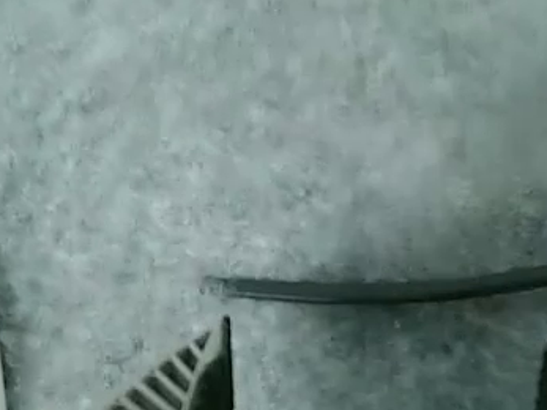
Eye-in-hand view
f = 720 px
Could you tell me how far apart the spot at pixel x=363, y=73 and the spot at pixel x=81, y=73 really are? Round it.
8 centimetres
Taking the spot at pixel x=506, y=275 as the reference, how far behind it is the spot at pixel x=238, y=109 in depth? Round it.
3 centimetres
Check the photo: how much farther is the spot at pixel x=177, y=160 than the spot at pixel x=522, y=390? Round it.
3 centimetres
